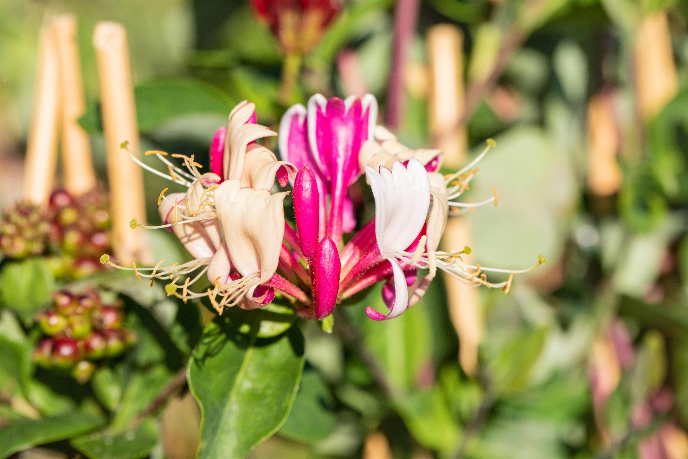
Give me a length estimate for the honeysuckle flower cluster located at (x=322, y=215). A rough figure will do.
Approximately 0.08 m
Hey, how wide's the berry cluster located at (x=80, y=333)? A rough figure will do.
Approximately 0.02 m
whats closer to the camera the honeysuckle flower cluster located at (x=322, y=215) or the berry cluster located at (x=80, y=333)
The honeysuckle flower cluster
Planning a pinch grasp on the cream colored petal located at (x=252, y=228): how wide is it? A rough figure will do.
Approximately 0.01 m
